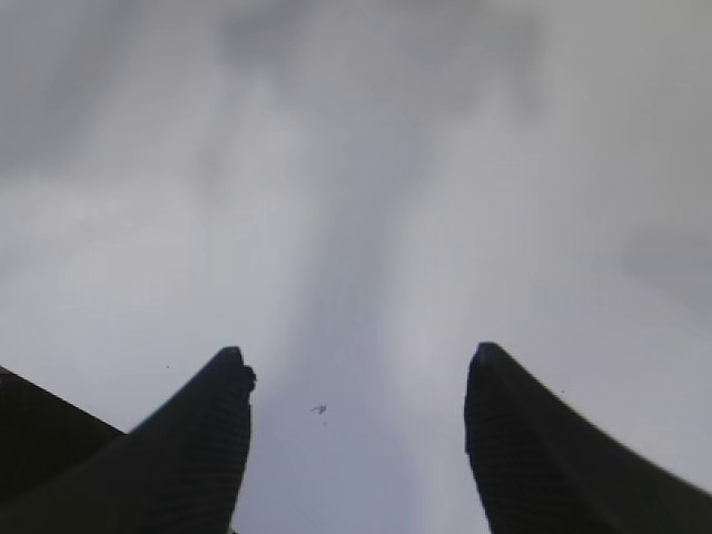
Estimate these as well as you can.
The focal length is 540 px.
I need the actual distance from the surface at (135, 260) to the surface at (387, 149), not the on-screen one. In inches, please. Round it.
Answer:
6 inches
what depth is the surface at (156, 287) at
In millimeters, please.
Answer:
320 millimeters
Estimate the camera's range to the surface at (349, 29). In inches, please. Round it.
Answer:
12 inches
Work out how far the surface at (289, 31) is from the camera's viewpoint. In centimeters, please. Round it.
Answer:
30 centimeters
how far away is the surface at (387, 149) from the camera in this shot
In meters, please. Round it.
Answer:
0.30 meters
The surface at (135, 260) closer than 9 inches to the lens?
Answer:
nope
